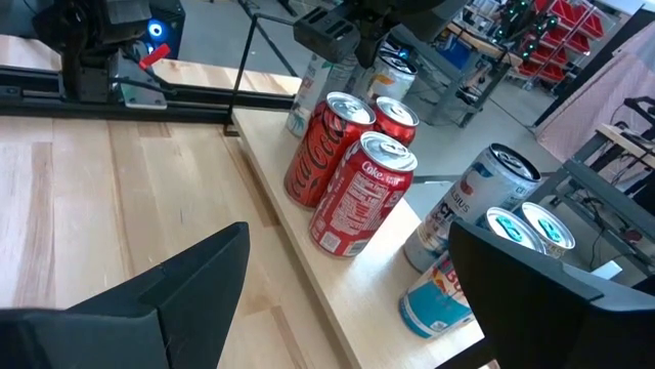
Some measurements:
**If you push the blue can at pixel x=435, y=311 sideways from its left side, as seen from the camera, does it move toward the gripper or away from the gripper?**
Away from the gripper

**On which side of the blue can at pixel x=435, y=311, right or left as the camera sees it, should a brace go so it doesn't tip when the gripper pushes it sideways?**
Right

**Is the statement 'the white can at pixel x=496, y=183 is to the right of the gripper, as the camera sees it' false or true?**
True

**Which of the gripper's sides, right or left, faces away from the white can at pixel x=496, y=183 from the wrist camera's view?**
Left

